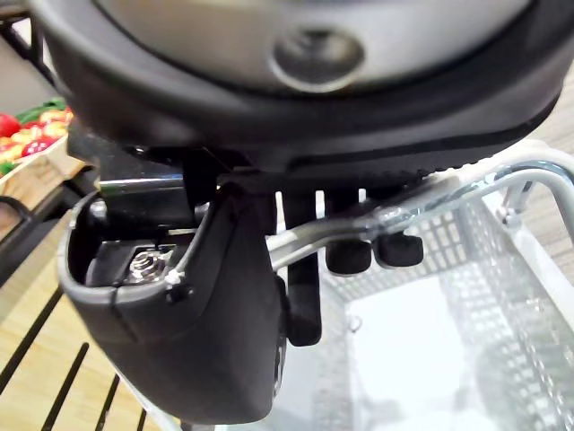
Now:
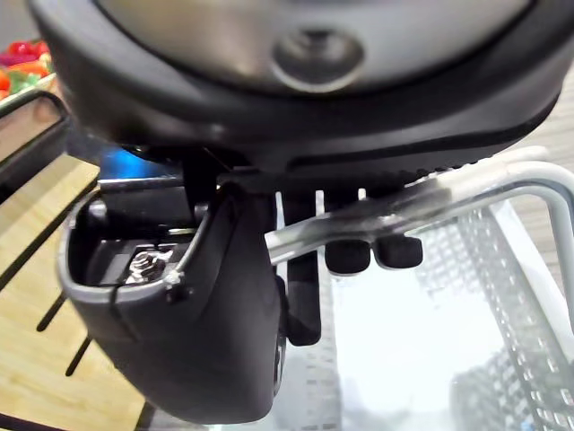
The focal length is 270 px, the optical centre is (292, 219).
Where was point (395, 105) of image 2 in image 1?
on the gripper
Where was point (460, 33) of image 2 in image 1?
on the gripper
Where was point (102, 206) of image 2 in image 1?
on the gripper
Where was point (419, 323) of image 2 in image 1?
[472, 352]
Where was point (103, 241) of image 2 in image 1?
on the gripper
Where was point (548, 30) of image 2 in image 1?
on the gripper
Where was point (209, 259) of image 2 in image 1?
on the gripper
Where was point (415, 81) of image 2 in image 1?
on the gripper
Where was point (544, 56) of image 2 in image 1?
on the gripper
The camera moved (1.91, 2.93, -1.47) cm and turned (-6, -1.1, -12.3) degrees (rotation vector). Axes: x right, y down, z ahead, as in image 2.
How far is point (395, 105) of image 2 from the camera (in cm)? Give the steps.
Same point in image 1: it moves with the camera, so can't triangulate
Depth by eye ≈ 4.8 cm
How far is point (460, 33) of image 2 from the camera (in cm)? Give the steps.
Same point in image 1: it moves with the camera, so can't triangulate
Depth by eye ≈ 4.0 cm
